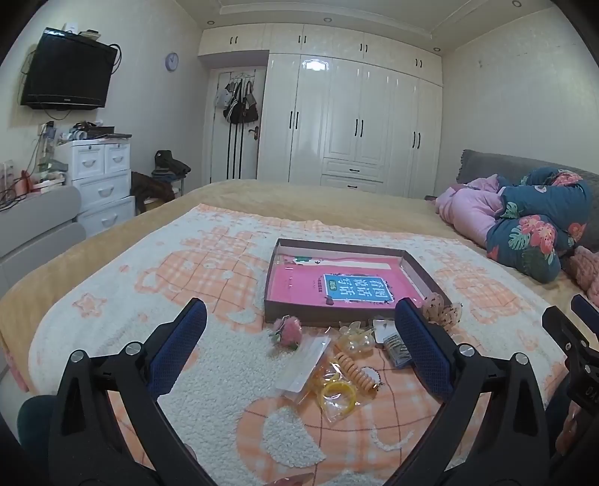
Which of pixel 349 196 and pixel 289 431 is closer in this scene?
pixel 289 431

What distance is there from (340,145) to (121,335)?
276.7 centimetres

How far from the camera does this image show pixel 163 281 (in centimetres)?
34.4

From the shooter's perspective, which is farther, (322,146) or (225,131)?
(225,131)

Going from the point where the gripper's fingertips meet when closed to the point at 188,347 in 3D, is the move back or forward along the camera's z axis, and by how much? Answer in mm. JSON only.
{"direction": "back", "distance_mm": 48}

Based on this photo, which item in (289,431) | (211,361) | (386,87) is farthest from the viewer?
(386,87)

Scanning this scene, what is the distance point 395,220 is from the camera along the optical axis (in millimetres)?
957

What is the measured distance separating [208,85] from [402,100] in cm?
274.9

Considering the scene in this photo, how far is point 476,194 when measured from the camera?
82.7 centimetres

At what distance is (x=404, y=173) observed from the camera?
264.1 centimetres

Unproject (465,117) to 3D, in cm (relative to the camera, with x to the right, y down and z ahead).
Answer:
(193.4, -140.2, 188.8)

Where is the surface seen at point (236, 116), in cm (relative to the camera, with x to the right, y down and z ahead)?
(-87.2, -171.1, 282.4)

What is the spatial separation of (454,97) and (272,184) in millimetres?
2589

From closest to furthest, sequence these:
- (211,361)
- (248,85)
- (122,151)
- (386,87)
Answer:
(211,361), (122,151), (386,87), (248,85)

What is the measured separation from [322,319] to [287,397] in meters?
0.127

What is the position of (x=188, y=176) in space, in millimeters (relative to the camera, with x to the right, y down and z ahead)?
(-1503, -839, 2806)

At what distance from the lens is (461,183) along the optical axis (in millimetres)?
1774

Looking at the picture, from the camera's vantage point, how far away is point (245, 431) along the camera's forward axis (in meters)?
0.144

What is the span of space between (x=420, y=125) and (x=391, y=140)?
505 millimetres

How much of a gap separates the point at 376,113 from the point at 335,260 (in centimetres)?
262.3

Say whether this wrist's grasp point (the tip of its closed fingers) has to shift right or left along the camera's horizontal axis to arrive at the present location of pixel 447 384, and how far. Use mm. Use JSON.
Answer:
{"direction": "right", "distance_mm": 49}

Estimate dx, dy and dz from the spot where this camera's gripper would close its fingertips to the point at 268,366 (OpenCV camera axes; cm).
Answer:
(-3.3, 10.5, 9.2)

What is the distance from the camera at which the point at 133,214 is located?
1.299 m

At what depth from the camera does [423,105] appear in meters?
2.321

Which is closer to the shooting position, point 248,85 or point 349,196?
point 349,196

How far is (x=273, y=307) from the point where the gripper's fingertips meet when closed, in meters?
0.174

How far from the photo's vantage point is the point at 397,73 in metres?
2.200
